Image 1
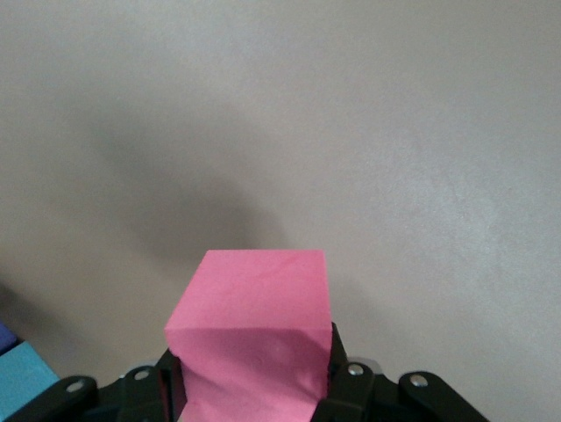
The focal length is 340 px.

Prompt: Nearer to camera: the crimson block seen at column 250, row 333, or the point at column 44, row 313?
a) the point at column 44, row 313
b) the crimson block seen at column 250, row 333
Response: b

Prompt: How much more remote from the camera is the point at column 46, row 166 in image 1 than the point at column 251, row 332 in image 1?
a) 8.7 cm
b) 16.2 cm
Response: b

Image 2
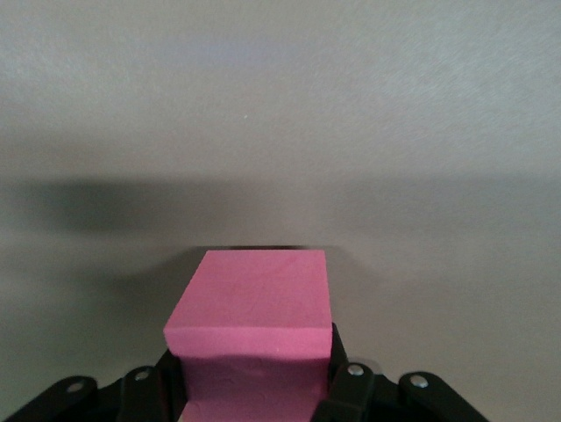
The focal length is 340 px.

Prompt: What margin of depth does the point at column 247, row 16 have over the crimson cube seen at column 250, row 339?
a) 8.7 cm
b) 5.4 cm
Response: b

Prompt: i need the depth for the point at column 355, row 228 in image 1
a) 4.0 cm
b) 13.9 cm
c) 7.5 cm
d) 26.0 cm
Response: d

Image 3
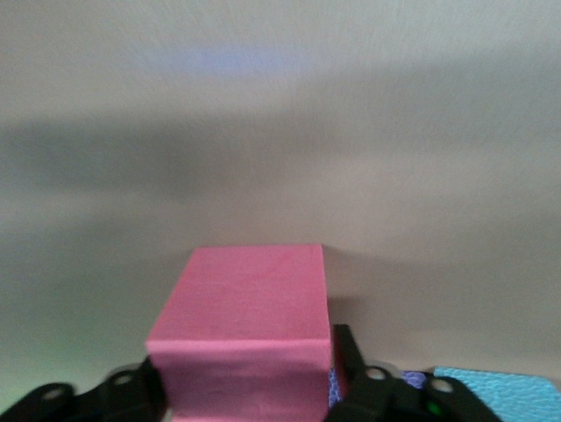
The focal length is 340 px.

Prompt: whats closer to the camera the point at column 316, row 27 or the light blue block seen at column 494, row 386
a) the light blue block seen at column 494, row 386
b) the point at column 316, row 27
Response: b

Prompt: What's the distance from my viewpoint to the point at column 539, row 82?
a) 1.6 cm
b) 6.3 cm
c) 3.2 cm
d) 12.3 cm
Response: d

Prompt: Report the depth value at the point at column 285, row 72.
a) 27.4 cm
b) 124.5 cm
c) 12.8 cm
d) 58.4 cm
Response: c

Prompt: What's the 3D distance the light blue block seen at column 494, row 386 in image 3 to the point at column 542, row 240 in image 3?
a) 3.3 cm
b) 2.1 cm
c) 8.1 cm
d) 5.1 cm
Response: c

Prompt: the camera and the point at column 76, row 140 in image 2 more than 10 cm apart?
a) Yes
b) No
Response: a

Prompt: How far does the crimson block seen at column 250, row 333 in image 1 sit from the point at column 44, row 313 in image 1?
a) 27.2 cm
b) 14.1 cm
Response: a

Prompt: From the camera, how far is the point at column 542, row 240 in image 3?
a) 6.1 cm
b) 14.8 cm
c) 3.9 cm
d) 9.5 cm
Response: b

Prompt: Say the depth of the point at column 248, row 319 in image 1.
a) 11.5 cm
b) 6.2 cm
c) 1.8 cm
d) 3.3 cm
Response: a

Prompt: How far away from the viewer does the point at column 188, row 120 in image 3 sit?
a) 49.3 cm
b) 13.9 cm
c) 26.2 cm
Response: b

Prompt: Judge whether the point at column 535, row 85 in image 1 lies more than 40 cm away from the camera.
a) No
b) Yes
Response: a

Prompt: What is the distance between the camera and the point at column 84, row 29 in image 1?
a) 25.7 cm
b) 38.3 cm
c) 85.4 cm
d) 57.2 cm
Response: a

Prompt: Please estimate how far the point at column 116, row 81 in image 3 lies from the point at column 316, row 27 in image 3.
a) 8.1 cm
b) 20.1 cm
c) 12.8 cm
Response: a

